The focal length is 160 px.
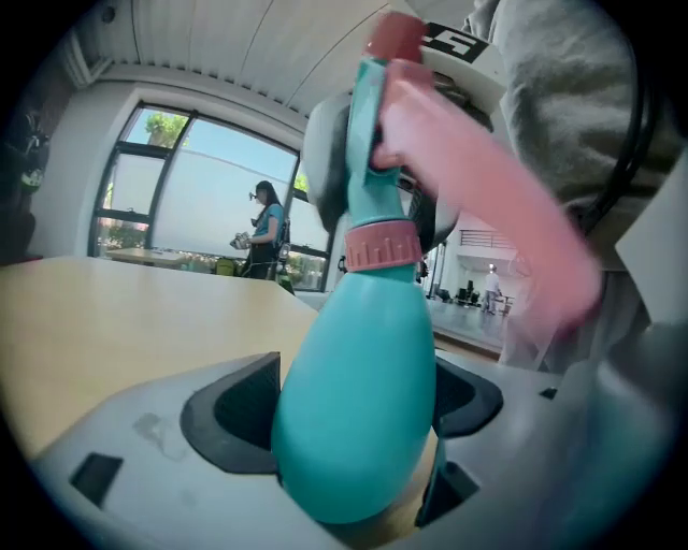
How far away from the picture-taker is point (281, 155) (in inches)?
79.64

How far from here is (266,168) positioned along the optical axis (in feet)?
6.363

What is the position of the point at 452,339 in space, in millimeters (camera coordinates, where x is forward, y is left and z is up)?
(1826, -1386, -868)

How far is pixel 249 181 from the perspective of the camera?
184.5cm

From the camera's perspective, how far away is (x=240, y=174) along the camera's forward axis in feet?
5.724

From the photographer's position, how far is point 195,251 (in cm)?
157.3

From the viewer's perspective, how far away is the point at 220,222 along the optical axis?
1.723m

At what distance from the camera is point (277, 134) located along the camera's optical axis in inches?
68.85

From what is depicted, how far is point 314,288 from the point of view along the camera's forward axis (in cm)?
281.1

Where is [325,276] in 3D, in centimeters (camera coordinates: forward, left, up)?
(285.2, 37.5, -4.6)

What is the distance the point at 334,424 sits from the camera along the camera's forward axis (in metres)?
0.093

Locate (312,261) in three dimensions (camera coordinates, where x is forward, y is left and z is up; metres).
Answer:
(2.663, 0.568, 0.208)
